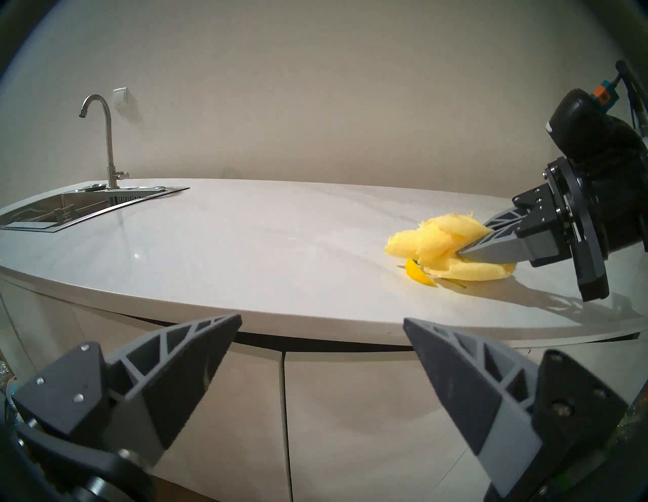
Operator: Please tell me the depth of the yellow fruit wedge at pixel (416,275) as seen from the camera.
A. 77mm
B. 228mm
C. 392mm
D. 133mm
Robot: B
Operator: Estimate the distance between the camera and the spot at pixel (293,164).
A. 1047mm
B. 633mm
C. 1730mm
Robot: A
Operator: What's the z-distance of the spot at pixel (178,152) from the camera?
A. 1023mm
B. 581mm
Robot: A
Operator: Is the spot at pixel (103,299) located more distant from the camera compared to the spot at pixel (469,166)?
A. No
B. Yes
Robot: A
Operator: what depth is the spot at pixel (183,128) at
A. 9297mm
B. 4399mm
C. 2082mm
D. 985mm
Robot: D
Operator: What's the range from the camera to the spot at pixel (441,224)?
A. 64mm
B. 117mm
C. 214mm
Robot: C
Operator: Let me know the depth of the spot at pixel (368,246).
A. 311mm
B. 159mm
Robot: A
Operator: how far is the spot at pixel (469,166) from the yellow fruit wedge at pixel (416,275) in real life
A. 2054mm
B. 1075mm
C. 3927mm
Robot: B
